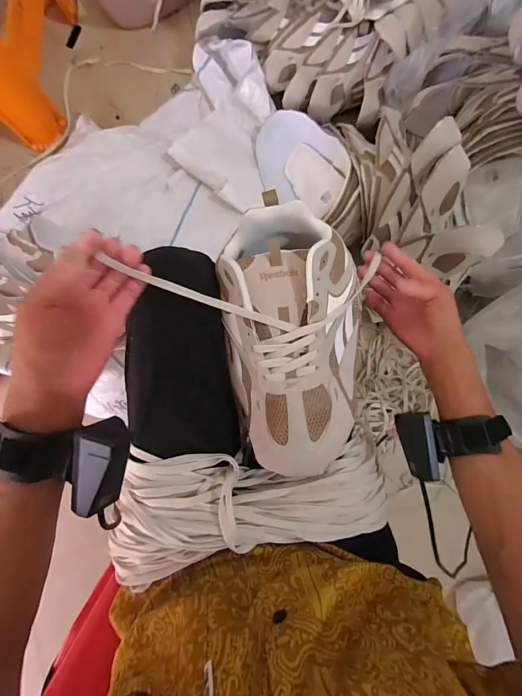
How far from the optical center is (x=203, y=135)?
0.668 metres

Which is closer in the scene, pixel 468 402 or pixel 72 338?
pixel 72 338

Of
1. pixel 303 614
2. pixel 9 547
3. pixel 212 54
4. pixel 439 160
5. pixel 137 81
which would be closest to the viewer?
pixel 9 547

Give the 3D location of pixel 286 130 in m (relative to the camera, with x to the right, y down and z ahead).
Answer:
(0.050, -0.437, 0.687)

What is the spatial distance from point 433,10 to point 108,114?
66.2 centimetres

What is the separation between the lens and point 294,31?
2.142 feet

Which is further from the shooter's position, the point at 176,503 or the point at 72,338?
the point at 176,503

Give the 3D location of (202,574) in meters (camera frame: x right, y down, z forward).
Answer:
(-0.060, 0.230, 0.348)

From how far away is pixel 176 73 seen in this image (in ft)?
2.534

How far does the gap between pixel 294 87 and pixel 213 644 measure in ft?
2.798

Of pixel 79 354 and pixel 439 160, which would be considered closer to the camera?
pixel 79 354

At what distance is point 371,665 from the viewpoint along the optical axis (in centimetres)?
23.3

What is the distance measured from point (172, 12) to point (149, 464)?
3.152ft

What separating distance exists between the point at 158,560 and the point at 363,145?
0.691 meters

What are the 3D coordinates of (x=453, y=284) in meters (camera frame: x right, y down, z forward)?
(0.336, -0.111, 0.598)

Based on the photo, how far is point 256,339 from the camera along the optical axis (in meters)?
0.324

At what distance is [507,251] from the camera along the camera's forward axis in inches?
25.73

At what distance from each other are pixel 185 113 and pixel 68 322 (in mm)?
695

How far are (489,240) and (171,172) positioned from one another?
0.588 m

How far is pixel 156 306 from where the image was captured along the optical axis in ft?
1.040

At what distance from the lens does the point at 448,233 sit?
0.523 m

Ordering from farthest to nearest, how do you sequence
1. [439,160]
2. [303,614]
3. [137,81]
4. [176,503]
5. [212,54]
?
1. [137,81]
2. [212,54]
3. [439,160]
4. [176,503]
5. [303,614]

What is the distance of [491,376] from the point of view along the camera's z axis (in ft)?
2.025
